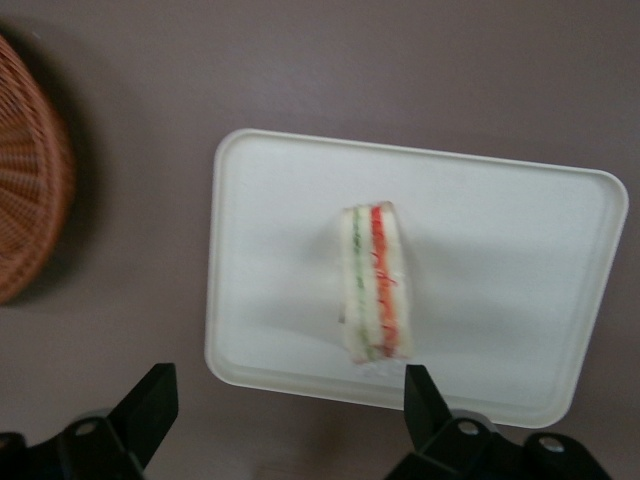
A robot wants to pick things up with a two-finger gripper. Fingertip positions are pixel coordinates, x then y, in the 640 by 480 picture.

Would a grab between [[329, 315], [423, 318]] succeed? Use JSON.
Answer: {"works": true}

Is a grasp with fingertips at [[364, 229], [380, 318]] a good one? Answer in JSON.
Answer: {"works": false, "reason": "finger_hits_object"}

